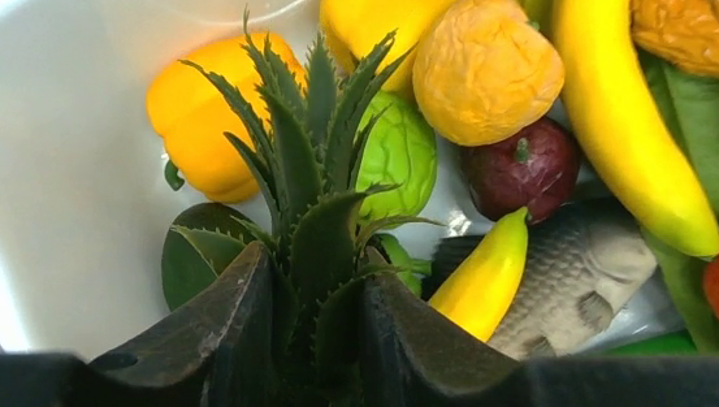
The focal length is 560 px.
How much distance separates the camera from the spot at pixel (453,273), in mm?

about 257 millimeters

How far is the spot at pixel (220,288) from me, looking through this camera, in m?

about 0.110 meters

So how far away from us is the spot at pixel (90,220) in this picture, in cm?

about 24.9 centimeters

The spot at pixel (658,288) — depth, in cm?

about 28.7 centimeters

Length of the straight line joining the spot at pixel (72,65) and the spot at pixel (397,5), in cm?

about 14.3 centimeters

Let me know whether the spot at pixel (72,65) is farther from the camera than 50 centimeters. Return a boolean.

false

